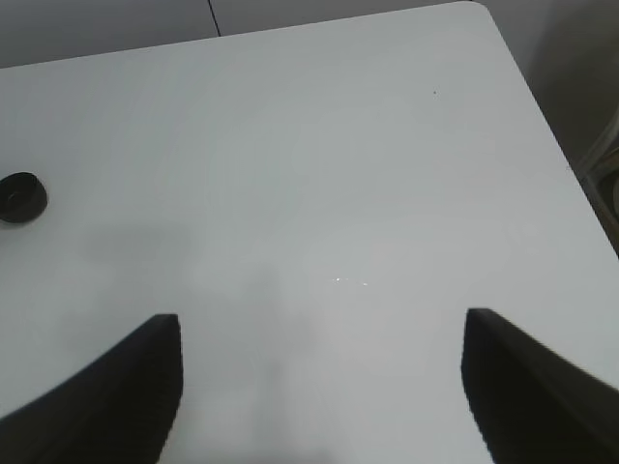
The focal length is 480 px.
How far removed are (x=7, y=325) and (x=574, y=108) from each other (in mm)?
880

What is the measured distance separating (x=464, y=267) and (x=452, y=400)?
1.012ft

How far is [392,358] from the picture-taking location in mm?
350

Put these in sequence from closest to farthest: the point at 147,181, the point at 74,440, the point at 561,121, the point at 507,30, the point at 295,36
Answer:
the point at 74,440 < the point at 147,181 < the point at 295,36 < the point at 507,30 < the point at 561,121

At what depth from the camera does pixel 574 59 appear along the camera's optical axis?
2.491 feet

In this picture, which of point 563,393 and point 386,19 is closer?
point 563,393

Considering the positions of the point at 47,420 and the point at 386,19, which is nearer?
the point at 47,420

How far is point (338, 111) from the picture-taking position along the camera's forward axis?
1.645ft

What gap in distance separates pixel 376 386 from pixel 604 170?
2.238 feet

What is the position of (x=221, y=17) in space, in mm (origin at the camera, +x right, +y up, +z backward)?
(-116, 258, -636)

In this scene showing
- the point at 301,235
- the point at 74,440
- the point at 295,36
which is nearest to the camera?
the point at 74,440

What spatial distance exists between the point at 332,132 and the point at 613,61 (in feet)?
1.835

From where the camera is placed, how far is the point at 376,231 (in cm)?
41.3

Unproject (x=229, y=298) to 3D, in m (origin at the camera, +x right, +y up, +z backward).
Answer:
(-0.064, -0.066, -0.386)

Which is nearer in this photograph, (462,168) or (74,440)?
(74,440)

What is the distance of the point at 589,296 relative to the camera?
0.367 m

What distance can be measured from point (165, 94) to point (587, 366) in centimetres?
46.6

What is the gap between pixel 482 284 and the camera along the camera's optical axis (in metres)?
0.378

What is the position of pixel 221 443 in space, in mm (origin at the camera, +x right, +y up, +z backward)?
(-58, -151, -323)

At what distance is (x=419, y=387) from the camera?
1.097 ft

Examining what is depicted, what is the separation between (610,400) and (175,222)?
1.293 feet

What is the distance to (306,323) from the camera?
369mm

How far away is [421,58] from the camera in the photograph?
540 millimetres
